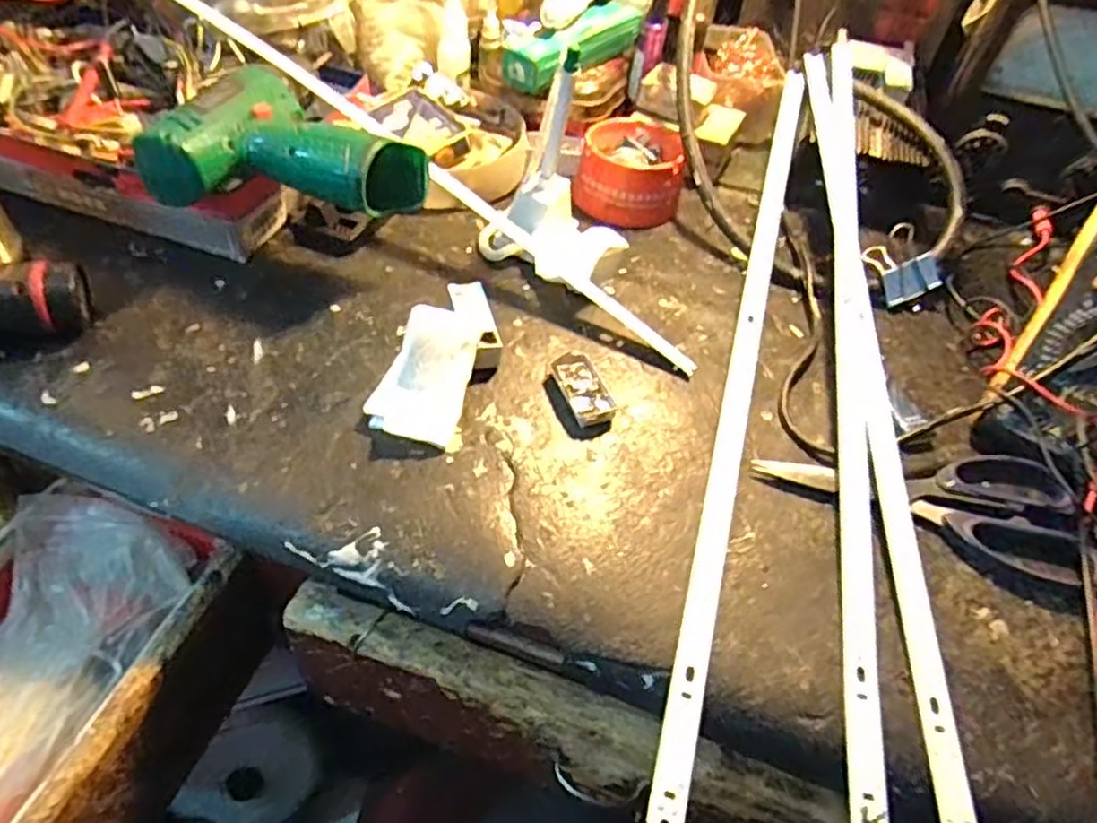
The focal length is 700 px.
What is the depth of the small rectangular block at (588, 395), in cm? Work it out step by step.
Endpoints: (564, 354), (601, 425)
True size ≈ 4.7 cm
Size in pixels = sqrt((601 - 564)^2 + (425 - 354)^2) = 80 px
Depth = focal length * true size / size in pixels = 700 * 4.7 / 80 = 41.1 cm
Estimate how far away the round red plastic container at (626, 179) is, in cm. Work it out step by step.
Endpoints: (571, 181), (683, 181)
True size ≈ 8.9 cm
Size in pixels = 683 - 571 = 112 px
Depth = focal length * true size / size in pixels = 700 * 8.9 / 112 = 55.6 cm
